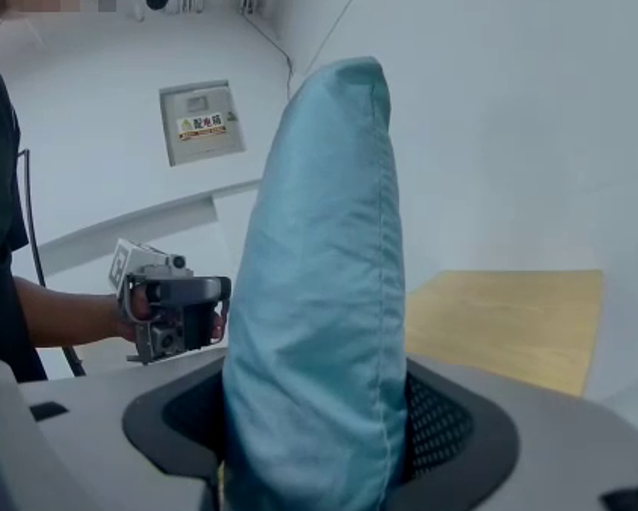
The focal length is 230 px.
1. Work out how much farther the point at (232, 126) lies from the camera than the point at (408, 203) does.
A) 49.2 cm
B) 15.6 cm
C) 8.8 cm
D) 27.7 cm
D
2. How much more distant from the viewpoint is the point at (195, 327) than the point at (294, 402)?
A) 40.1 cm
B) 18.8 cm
B
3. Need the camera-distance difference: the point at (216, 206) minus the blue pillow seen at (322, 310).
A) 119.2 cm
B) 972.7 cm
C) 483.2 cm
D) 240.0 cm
A
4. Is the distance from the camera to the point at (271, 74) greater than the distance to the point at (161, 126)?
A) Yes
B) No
A
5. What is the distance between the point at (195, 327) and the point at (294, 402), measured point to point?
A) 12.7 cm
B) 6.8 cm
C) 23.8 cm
C
